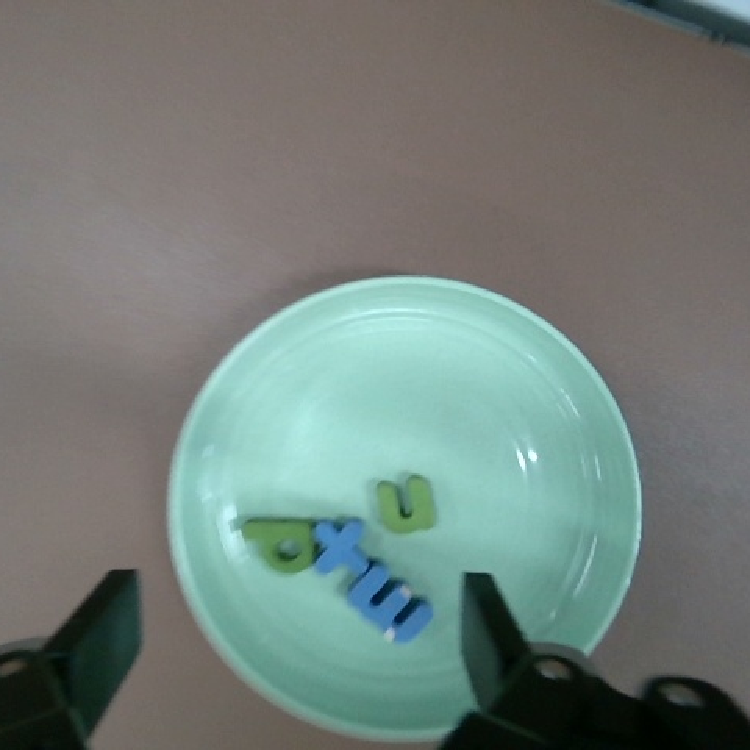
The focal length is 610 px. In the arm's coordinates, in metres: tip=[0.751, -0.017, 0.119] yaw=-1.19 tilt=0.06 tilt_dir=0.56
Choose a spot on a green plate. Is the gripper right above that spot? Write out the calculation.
Green plate: pixel (392, 378)
Spot straight below the gripper: (319, 507)
Error right in the picture ≈ 0.035 m
Error up in the picture ≈ 0.059 m
Picture right, in the arm's axes = (cos(yaw), sin(yaw)) = (cos(-1.19), sin(-1.19)) = (0.372, -0.928)
Picture up, in the arm's axes = (-sin(yaw), cos(yaw)) = (0.928, 0.372)
Move = error right × picture right + error up × picture up = 0.035 × (0.372, -0.928) + 0.059 × (0.928, 0.372) = (0.068, -0.011) m
Target = tip + move = (0.751, -0.017) + (0.068, -0.011) = (0.819, -0.028) m
Distance to move = √(0.068² + (-0.011)²) = 0.069 m
Lined up (within 0.02 m)? 0.069 ≥ 0.02, so no
